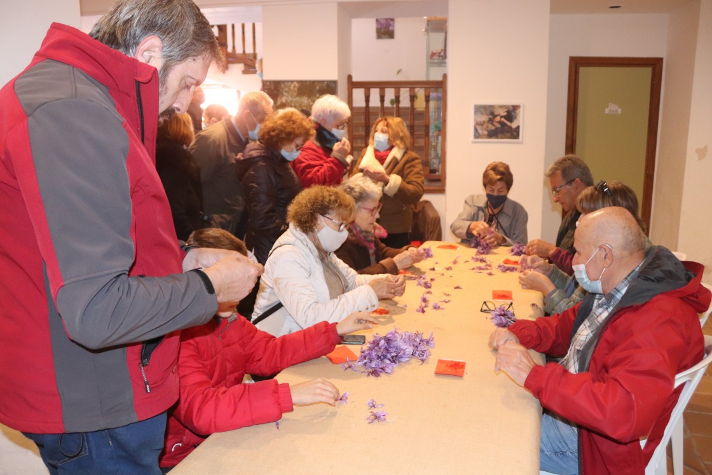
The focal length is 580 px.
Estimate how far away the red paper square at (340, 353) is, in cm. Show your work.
Edge pixels: (326, 356), (357, 356)
True size ≈ 11.5 cm
Apparent size = 357 − 326 = 31 px
Distance from the camera = focal length × true size ÷ apparent size = 580 × 11.5 ÷ 31 = 215.2 cm
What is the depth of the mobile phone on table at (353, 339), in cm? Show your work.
Edge pixels: (342, 339), (365, 339)
True size ≈ 9.2 cm
Apparent size = 365 − 342 = 23 px
Distance from the camera = focal length × true size ÷ apparent size = 580 × 9.2 ÷ 23 = 232.0 cm
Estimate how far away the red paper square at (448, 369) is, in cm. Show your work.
Edge pixels: (436, 366), (465, 369)
True size ≈ 9.9 cm
Apparent size = √((465 − 436)² + (369 − 366)²) = 29 px
Distance from the camera = focal length × true size ÷ apparent size = 580 × 9.9 ÷ 29 = 198.0 cm
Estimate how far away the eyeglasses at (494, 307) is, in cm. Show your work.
Edge pixels: (479, 309), (513, 308)
True size ≈ 16.2 cm
Apparent size = √((513 − 479)² + (309 − 308)²) = 34 px
Distance from the camera = focal length × true size ÷ apparent size = 580 × 16.2 ÷ 34 = 276.4 cm
